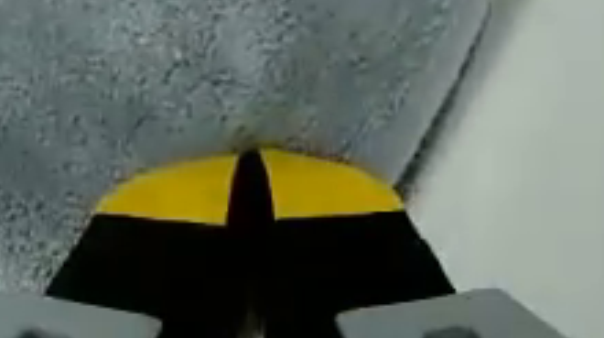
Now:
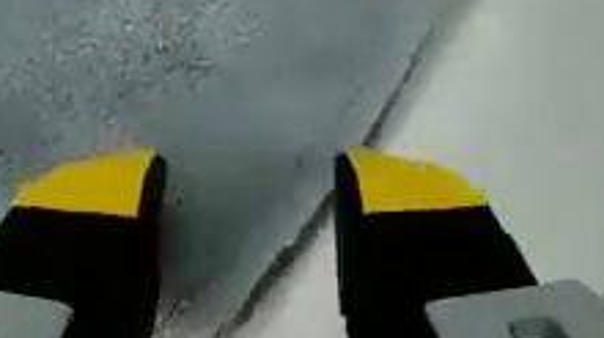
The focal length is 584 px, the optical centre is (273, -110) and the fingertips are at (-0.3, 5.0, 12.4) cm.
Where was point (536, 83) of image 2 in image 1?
out of view
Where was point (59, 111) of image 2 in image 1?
[65, 136]
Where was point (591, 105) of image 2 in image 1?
out of view
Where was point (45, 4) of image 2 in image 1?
[46, 17]
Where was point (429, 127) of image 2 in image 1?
[492, 126]
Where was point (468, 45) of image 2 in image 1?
[532, 29]
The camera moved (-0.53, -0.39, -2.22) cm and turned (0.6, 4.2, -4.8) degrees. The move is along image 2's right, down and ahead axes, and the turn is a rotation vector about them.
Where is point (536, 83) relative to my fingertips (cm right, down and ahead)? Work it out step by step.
Same point in image 1: out of view, so can't triangulate
Depth by eye: about 16.7 cm
Right of the camera: about 8.5 cm
Down from the camera: about 6.2 cm
Offset = (right, down, depth) - fingertips = (8.5, 6.2, 16.7) - (-0.3, 5.0, 12.4) = (8.8, 1.2, 4.3) cm
Is that point where the fingertips would close? no
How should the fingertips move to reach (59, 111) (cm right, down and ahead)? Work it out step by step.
Same point in image 1: (65, 136)
Lens distortion: noticeable, but triangulation still works here
Without the rotation = (65, 136) rotated by (-0.6, -4.2, 4.8) degrees = (-7, 130)
Parallax in x = -7 - 59 = -66 px
Pixels from centre = -7 - 273 = -280 px
Depth = (focal length * move right - pixels from centre * move ahead) / parallax = (584 * (-0.53) - (-280) * (-2.22)) / (-66) = (-309.52 - 621.6) / (-66) = -931.12 / (-66) = 14.1 cm
Right of the camera: about -5.8 cm
Down from the camera: about 5.9 cm
Offset = (right, down, depth) - fingertips = (-5.8, 5.9, 14.1) - (-0.3, 5.0, 12.4) = (-5.5, 0.9, 1.7) cm
Is that point where the fingertips would close? no
